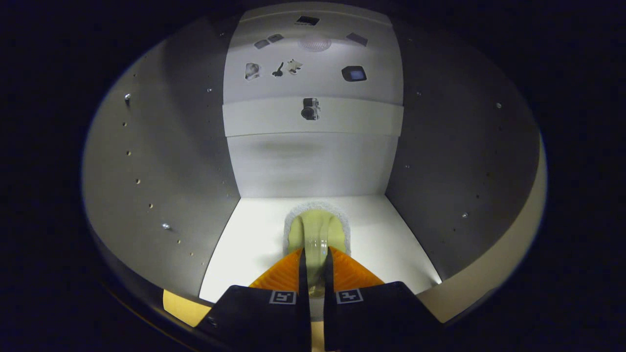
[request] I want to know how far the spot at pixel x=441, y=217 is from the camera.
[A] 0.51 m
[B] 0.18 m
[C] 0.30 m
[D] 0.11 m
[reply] [B] 0.18 m
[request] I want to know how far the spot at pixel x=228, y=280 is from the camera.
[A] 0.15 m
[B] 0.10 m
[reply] [A] 0.15 m
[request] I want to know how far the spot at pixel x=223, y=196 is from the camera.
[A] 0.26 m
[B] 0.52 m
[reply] [A] 0.26 m
